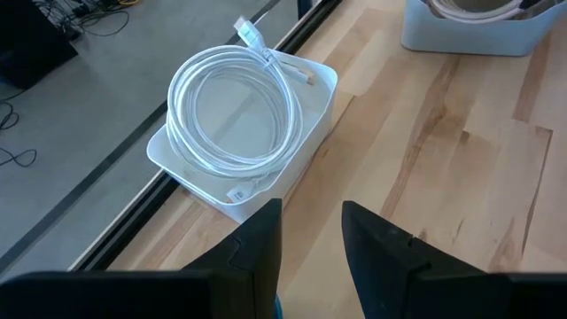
- closer one (the white bin at (314, 111), the spot at pixel (65, 98)): The white bin at (314, 111)
- closer one (the spot at pixel (105, 182), the white coil at (232, 111)): The white coil at (232, 111)
- closer one (the spot at pixel (485, 105), the spot at pixel (243, 159)): The spot at pixel (243, 159)
- closer one (the spot at pixel (338, 161), the spot at pixel (17, 107)): The spot at pixel (338, 161)
- viewer distance to the spot at pixel (164, 47): 182.5cm
- distance from the spot at pixel (65, 98) to the white coil at (232, 111): 183.8cm
- the spot at pixel (243, 159) / the white bin at (314, 111) distance: 10.3cm
